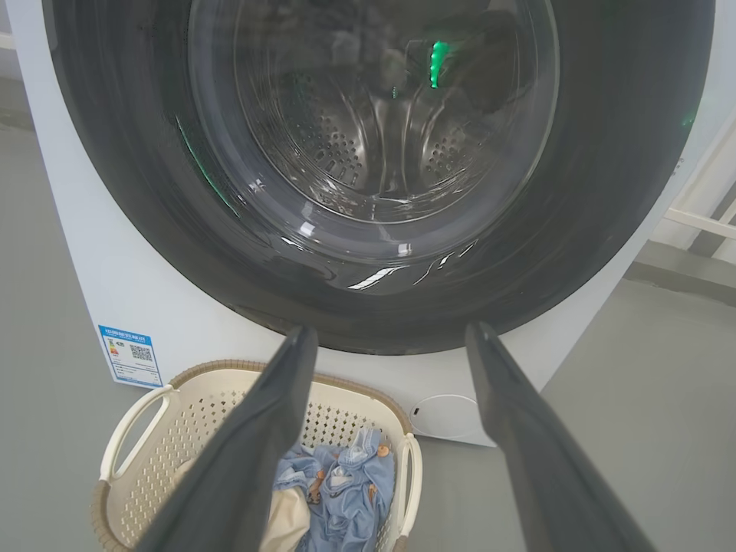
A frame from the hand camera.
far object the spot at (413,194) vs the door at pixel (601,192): the spot at (413,194)
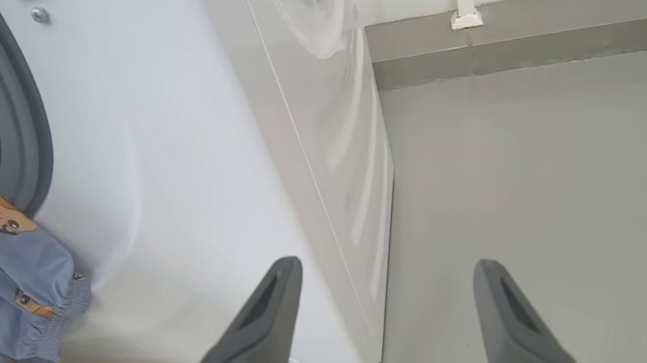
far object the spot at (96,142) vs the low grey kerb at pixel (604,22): the low grey kerb at pixel (604,22)
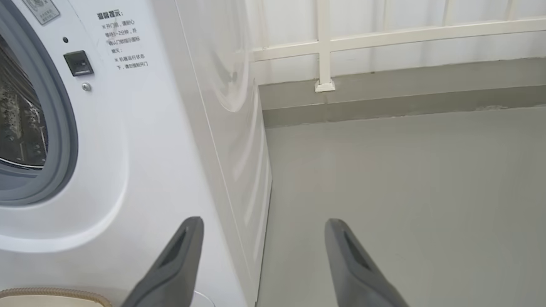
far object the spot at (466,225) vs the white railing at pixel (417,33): the white railing at pixel (417,33)
